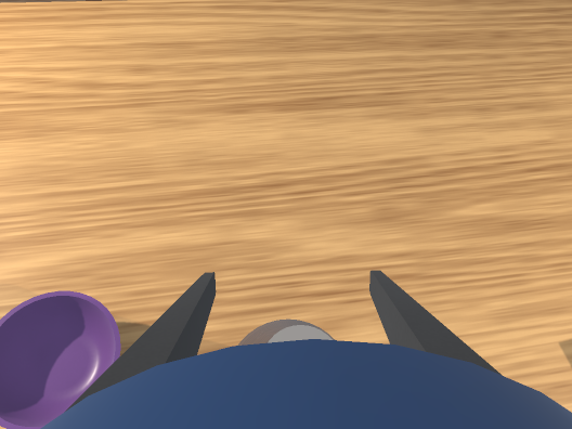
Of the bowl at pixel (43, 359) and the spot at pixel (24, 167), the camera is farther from the spot at pixel (24, 167).
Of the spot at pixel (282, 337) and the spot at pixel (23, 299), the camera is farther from the spot at pixel (23, 299).
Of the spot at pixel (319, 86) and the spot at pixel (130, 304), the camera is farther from the spot at pixel (319, 86).
